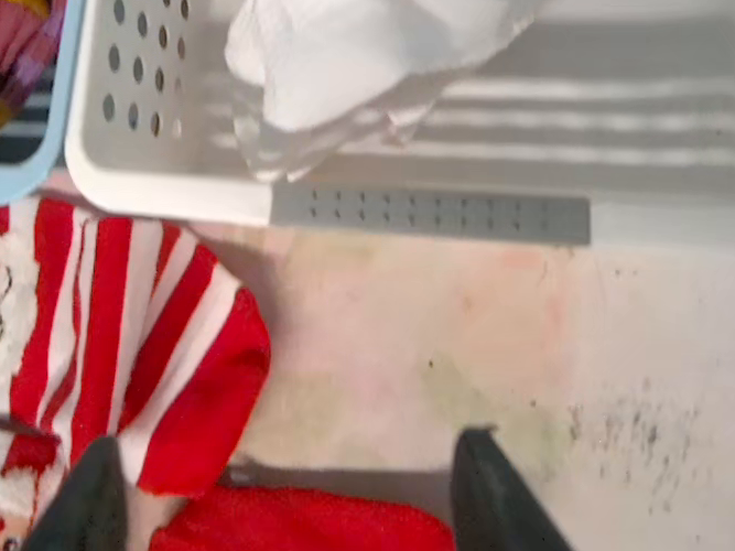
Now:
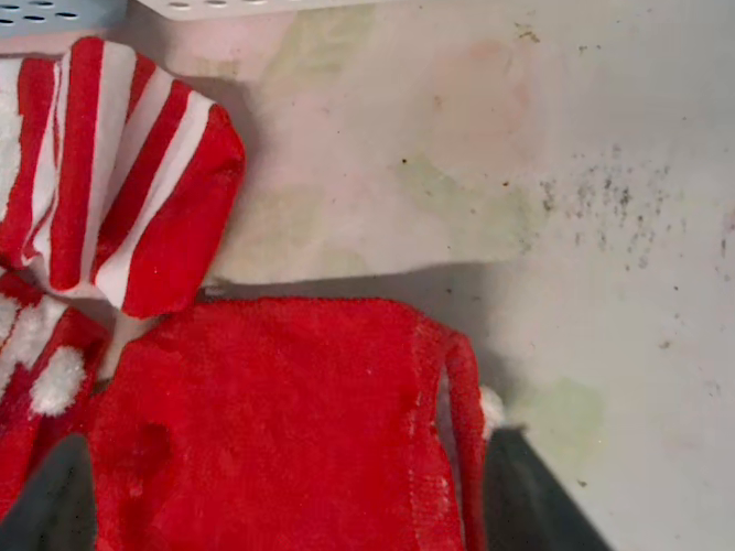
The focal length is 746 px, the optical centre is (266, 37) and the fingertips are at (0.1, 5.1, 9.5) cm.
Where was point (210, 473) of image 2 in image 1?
out of view
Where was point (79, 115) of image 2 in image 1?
[105, 288]
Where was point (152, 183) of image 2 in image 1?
[173, 357]
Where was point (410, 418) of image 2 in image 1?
out of view
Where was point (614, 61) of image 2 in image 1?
[649, 289]
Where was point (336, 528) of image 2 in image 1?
out of view
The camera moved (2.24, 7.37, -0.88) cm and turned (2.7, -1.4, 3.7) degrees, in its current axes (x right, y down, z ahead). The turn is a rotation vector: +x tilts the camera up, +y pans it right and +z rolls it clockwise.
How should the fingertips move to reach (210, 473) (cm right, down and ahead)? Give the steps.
In image 1: out of view, so can't triangulate
Depth: about 23.9 cm
Right of the camera: about -1.8 cm
Down from the camera: about 13.0 cm
Offset = (right, down, depth) - fingertips = (-1.8, 13.0, 23.9) - (0.1, 5.1, 9.5) = (-1.9, 7.9, 14.4) cm
Would closing now pinch that exact spot? no
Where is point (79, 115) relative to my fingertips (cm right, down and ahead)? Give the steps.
In image 1: (105, 288)
Lens distortion: small
Without the rotation = (105, 288) rotated by (-2.7, 1.4, -3.7) degrees = (139, 336)
Parallax in y = 336 - 115 = 221 px
Pixels from centre = 336 - 37 = 299 px
Depth = (focal length * move down - pixels from centre * move ahead) / parallax = (746 * 7.37 - 299 * (-0.88)) / 221 = (5498.02 - (-263.12)) / 221 = 5761.14 / 221 = 26.1 cm
Right of the camera: about -6.5 cm
Down from the camera: about 2.5 cm
Offset = (right, down, depth) - fingertips = (-6.5, 2.5, 26.1) - (0.1, 5.1, 9.5) = (-6.6, -2.6, 16.6) cm
Would closing now pinch that exact spot? no
